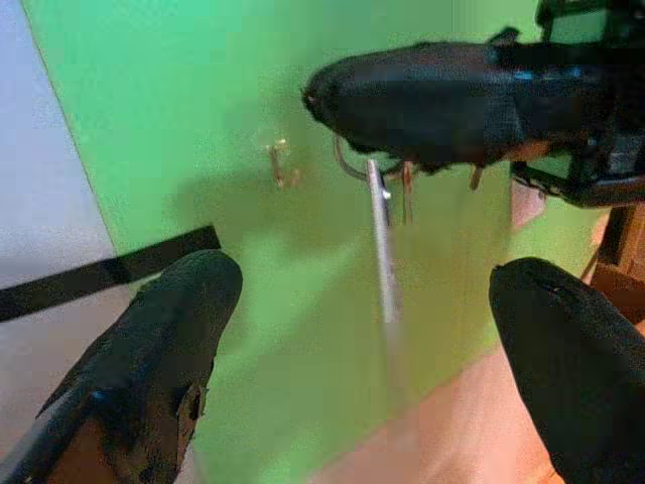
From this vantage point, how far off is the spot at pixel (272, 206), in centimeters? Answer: 26.1 cm, roughly.
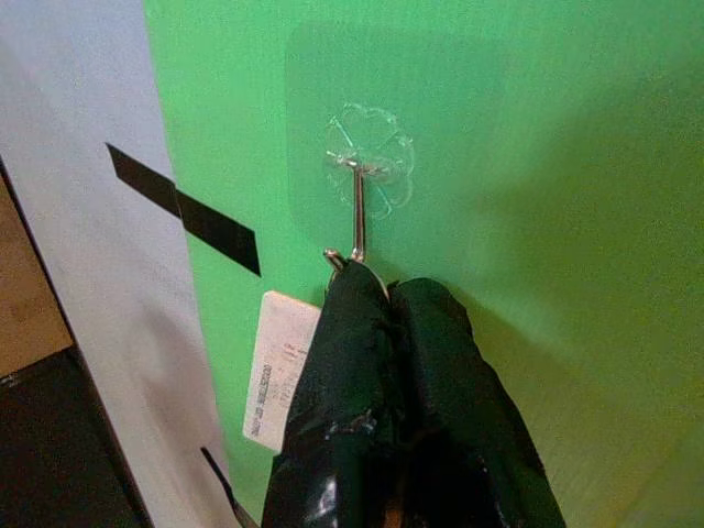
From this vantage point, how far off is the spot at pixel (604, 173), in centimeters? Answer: 7.3 cm, roughly.
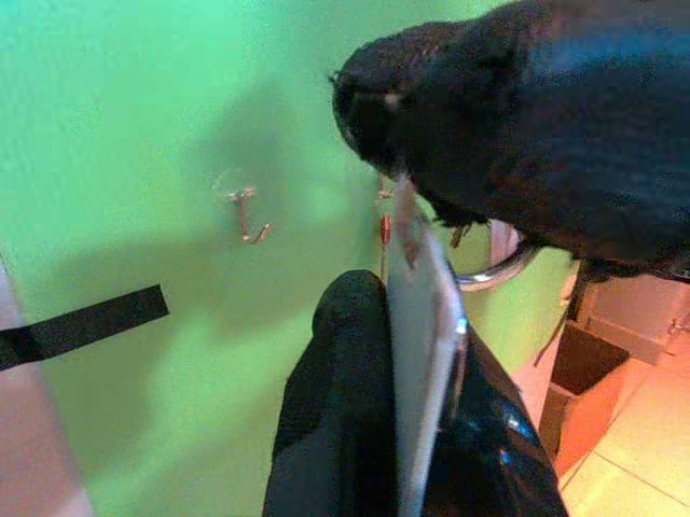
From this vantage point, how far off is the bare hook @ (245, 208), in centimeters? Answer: 22.6 cm, roughly.
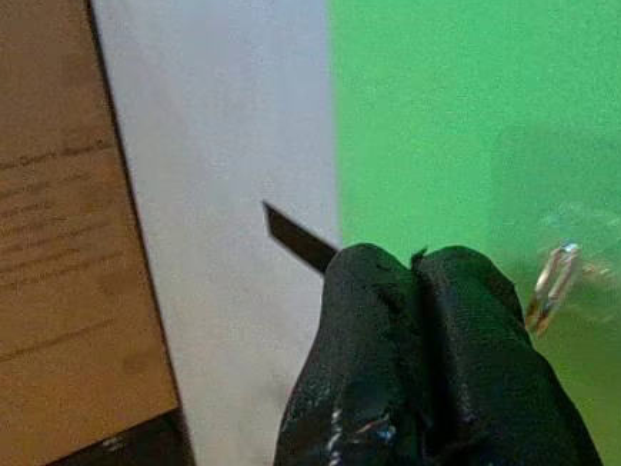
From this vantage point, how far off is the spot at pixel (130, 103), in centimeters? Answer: 44.1 cm, roughly.
